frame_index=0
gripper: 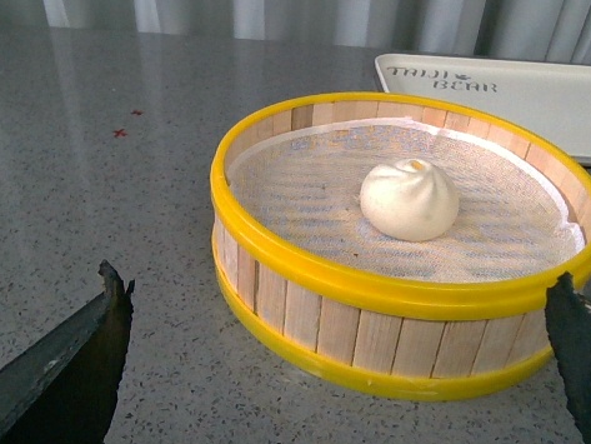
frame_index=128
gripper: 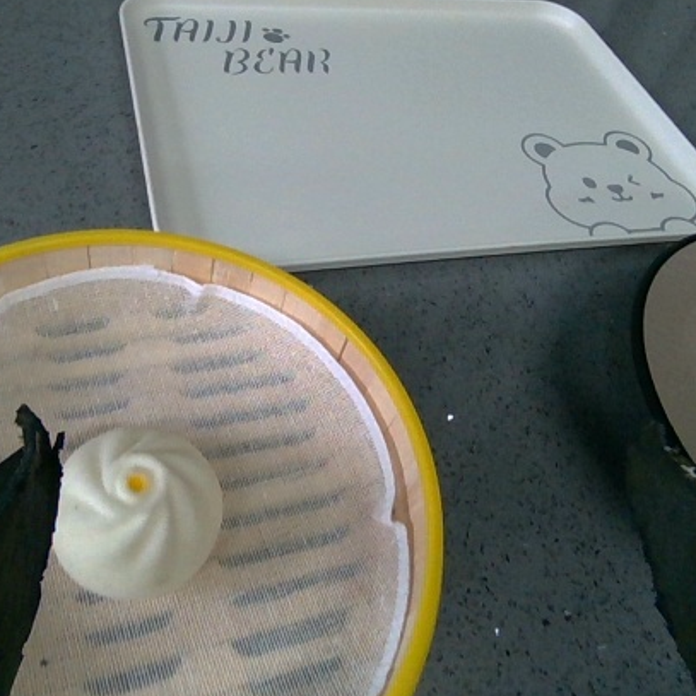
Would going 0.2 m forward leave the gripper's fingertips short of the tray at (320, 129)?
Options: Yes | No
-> Yes
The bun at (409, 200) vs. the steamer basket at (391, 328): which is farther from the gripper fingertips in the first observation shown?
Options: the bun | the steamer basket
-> the bun
